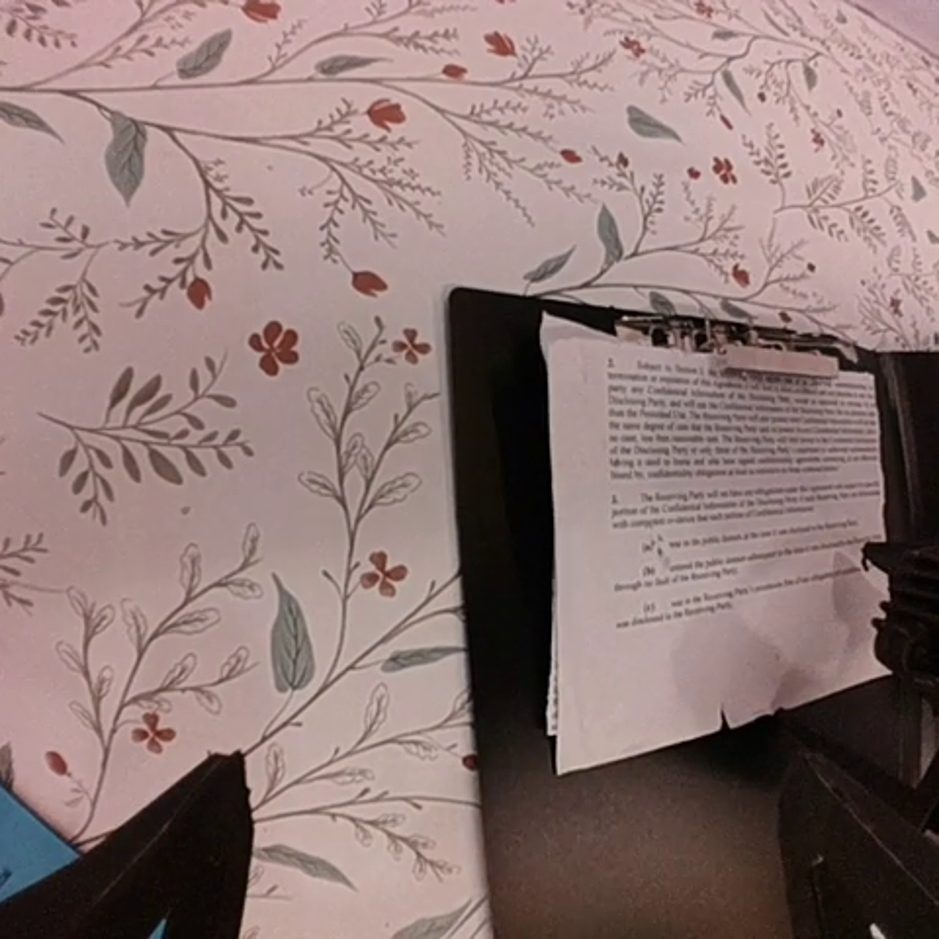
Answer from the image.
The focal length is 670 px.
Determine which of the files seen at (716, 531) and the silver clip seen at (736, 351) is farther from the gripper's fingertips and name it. silver clip
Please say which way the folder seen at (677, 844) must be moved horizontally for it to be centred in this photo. left
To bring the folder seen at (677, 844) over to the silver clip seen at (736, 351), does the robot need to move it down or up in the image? up
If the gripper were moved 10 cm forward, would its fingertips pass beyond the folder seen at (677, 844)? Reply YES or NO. YES
